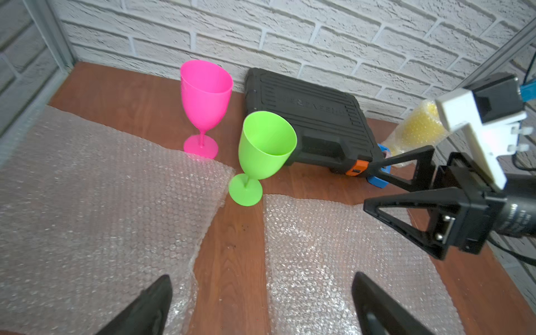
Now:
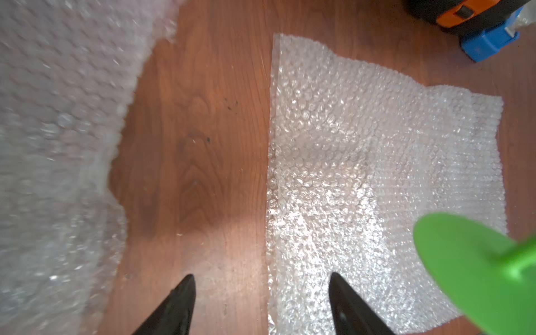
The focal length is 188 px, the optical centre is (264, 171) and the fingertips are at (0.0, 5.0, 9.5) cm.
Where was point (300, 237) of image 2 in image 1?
[288, 302]
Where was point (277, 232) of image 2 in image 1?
[274, 298]
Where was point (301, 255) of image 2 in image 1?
[290, 314]
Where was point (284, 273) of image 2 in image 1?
[281, 325]
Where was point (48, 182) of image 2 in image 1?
[170, 270]
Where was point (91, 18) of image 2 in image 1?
[192, 201]
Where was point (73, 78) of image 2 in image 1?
[183, 225]
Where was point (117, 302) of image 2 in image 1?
out of view
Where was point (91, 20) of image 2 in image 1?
[191, 202]
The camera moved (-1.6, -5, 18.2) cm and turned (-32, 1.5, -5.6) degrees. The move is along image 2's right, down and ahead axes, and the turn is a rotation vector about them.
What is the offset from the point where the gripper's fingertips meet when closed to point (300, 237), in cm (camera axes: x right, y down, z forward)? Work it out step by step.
Same point in image 1: (288, 302)
Lens distortion: small, but non-square pixels can throw off triangulation
Depth by eye ≈ 18.2 cm
Right of the camera ≈ 3.5 cm
Down from the camera ≈ 6.0 cm
From the fingertips = (right, down, depth) - fingertips = (3.5, 6.0, 18.2) - (0.0, 5.0, 9.5) = (3.5, 1.0, 8.7) cm
Would the fingertips close on that exact spot? no
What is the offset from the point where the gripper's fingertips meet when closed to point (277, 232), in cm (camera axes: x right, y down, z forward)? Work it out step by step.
Same point in image 1: (274, 298)
Lens distortion: small, but non-square pixels can throw off triangulation
Depth by eye ≈ 17.5 cm
Right of the camera ≈ 1.2 cm
Down from the camera ≈ 5.4 cm
From the fingertips = (right, down, depth) - fingertips = (1.2, 5.4, 17.5) - (0.0, 5.0, 9.5) = (1.2, 0.4, 8.0) cm
Would the fingertips close on that exact spot? no
